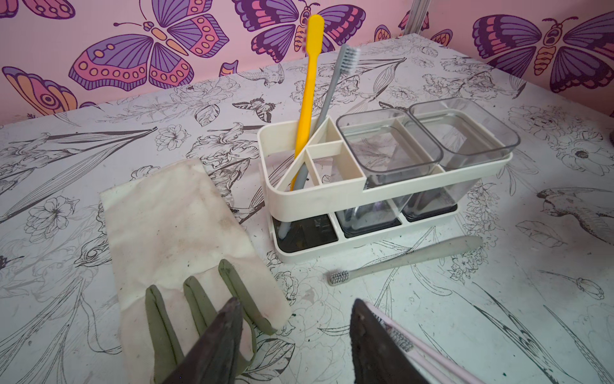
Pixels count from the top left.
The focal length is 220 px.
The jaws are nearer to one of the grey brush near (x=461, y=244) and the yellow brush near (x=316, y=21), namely the yellow brush.
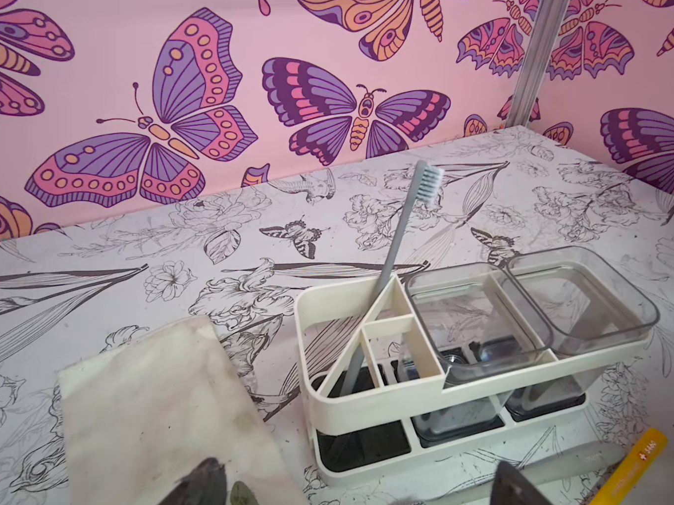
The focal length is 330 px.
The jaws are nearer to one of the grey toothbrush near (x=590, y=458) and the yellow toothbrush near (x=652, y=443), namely the grey toothbrush.
